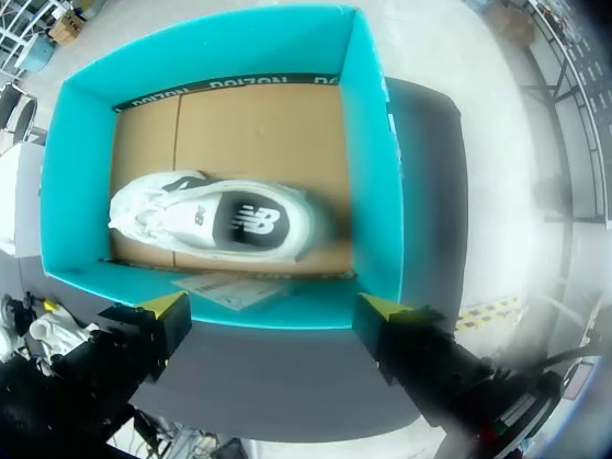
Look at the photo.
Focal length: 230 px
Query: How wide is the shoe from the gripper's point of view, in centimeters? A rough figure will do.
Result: 8 centimetres
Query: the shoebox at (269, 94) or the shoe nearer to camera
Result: the shoe
